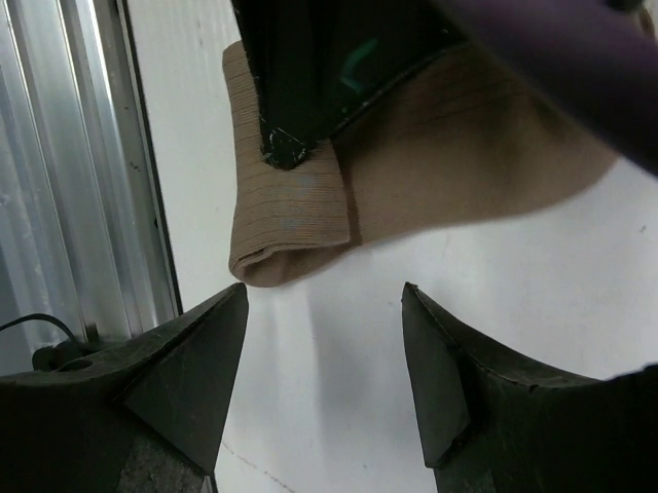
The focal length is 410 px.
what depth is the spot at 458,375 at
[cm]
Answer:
Around 7.8 centimeters
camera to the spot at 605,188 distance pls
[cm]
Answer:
Around 16.6 centimeters
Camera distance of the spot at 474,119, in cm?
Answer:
Around 16.5 centimeters
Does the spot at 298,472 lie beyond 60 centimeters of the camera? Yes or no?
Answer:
No
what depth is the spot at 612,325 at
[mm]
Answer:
Around 178 millimeters
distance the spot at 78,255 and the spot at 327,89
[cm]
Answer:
Around 17.4 centimeters
